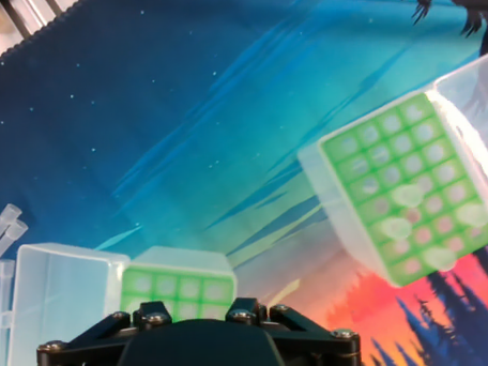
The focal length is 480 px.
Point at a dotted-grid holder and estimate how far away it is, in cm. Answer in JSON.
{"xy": [405, 182], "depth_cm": 35.8}
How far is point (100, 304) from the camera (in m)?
0.493
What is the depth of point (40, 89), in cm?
49.8
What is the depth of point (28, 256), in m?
0.480
